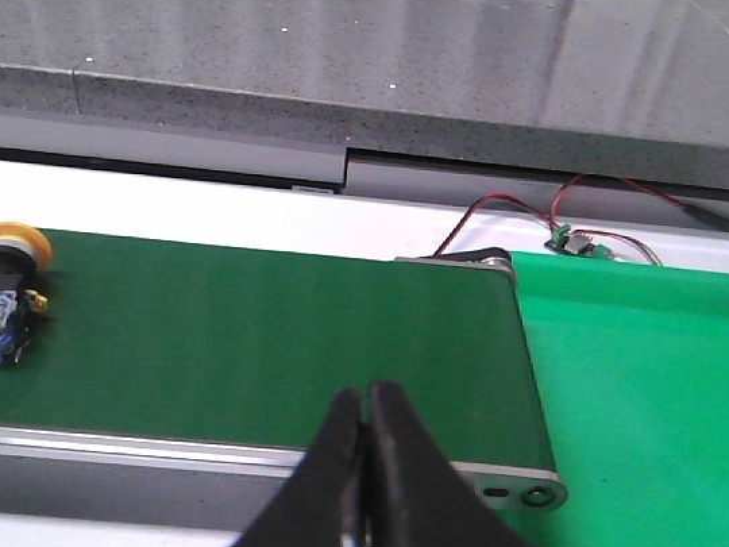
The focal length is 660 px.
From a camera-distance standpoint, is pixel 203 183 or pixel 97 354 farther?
pixel 203 183

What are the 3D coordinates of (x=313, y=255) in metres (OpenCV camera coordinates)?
(-0.032, -0.011, 0.421)

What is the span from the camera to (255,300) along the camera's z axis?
38.4 centimetres

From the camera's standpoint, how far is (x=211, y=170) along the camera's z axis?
1.996 ft

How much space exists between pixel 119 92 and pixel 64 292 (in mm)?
236

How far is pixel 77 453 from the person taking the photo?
30.7 centimetres

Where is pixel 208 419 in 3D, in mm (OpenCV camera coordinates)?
(-74, 69, 316)

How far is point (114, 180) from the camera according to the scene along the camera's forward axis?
0.587 m

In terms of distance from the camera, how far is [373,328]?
37.6cm

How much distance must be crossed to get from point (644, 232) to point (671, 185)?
47 mm

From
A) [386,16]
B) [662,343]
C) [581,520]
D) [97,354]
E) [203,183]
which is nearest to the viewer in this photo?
[97,354]

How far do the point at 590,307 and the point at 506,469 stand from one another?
239 millimetres

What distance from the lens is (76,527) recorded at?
0.342 meters

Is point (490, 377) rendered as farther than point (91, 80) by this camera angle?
No

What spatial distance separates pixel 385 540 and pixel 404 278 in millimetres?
334

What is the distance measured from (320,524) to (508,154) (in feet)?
1.730

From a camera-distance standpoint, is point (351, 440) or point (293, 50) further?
point (293, 50)

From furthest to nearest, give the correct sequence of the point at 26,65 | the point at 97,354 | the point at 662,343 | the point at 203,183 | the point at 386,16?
the point at 386,16, the point at 203,183, the point at 26,65, the point at 662,343, the point at 97,354

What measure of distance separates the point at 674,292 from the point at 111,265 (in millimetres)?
400

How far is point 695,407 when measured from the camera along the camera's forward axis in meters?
0.441

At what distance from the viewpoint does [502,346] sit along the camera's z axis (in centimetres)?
37.5

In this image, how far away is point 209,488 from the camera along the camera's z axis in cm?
32.5

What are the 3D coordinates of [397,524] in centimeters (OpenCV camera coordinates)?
(0.4, 2.7, 7.3)
